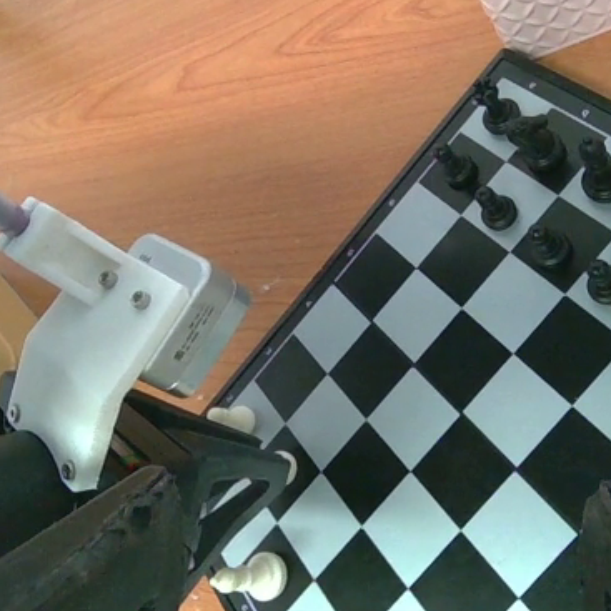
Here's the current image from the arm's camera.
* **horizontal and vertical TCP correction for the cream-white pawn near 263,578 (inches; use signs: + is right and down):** (-2, 7)
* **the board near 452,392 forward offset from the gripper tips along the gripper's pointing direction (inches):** 6
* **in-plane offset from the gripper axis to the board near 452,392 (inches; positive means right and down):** (1, 4)
